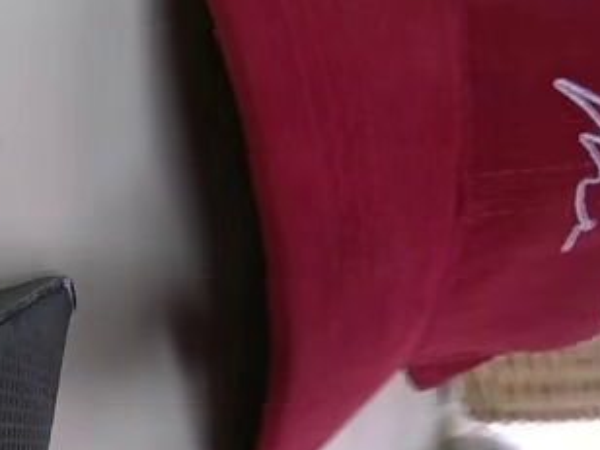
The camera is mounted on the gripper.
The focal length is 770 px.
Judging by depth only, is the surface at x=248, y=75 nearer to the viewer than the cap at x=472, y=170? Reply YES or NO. YES.
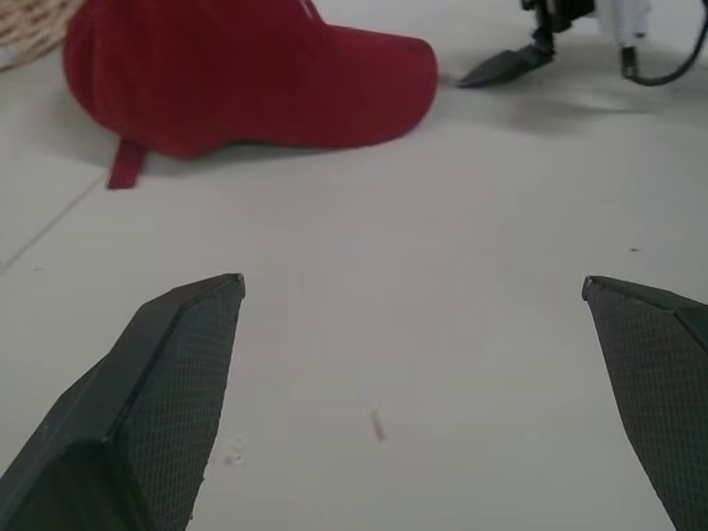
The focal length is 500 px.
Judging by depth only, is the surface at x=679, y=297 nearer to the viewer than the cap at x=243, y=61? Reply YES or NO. YES.
